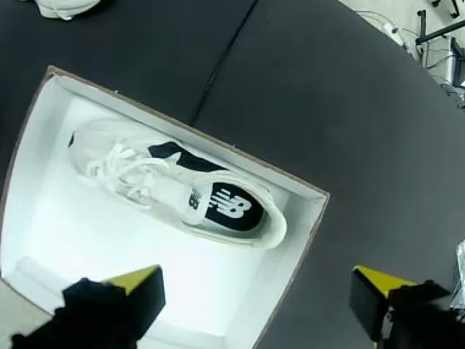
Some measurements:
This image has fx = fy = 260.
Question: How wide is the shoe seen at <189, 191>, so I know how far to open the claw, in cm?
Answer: It measures about 8.2 centimeters.

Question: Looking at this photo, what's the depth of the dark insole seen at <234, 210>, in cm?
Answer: 33.3 centimeters or so.

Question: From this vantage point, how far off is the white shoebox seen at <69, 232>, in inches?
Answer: I'd estimate 12.2 inches.

